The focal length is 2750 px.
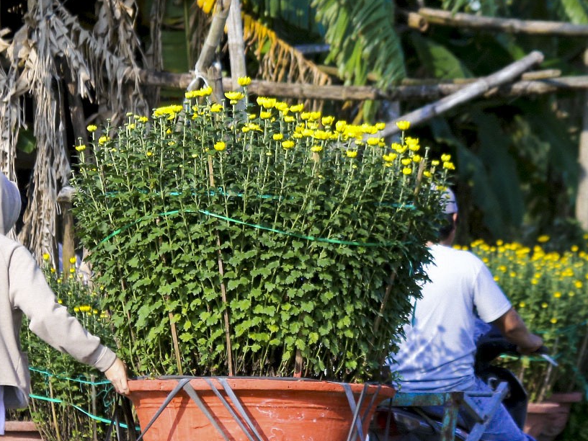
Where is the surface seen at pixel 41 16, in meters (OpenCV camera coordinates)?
(-1.67, -1.34, 18.29)

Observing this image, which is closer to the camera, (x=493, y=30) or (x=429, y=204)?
(x=429, y=204)

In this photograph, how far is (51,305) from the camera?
9419 millimetres

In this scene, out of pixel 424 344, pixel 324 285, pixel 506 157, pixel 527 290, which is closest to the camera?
pixel 324 285

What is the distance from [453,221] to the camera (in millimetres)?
11608

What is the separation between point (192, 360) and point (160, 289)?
12.2 inches

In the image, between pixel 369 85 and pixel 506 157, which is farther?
pixel 506 157

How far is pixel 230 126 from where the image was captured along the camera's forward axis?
9433 mm

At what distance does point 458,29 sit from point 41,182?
377 inches

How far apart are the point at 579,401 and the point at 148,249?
9696 millimetres

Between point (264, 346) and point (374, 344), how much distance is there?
50 cm

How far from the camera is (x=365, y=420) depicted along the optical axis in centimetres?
954

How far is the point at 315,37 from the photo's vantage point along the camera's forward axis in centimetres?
2447

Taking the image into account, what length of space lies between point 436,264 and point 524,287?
6750 mm

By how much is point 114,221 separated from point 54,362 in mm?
4372

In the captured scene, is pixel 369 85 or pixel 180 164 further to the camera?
pixel 369 85

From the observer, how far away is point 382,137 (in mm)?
9885

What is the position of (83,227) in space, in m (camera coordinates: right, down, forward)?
(-0.73, 0.02, 9.63)

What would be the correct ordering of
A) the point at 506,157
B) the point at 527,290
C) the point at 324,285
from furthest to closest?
the point at 506,157, the point at 527,290, the point at 324,285

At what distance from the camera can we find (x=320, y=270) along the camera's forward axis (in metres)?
9.18

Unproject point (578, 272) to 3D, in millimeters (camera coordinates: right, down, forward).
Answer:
(2087, 378, 20125)

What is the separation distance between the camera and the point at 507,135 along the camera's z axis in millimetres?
30288

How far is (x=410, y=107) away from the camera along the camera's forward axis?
83.8ft
